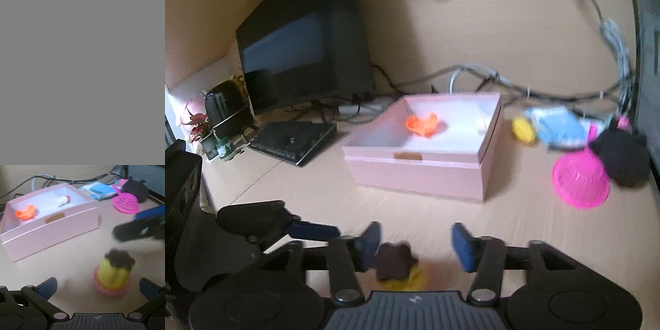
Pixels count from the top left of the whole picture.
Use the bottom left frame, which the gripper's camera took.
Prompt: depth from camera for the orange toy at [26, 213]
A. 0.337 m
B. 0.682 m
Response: A. 0.337 m

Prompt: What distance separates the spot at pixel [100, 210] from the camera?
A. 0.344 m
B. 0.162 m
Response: A. 0.344 m

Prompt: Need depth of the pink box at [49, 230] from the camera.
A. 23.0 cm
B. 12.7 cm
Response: A. 23.0 cm

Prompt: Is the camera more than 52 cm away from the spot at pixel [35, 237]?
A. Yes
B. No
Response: B. No

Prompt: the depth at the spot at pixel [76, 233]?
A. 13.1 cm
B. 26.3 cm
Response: B. 26.3 cm

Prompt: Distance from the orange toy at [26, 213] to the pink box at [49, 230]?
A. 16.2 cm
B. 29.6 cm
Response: A. 16.2 cm

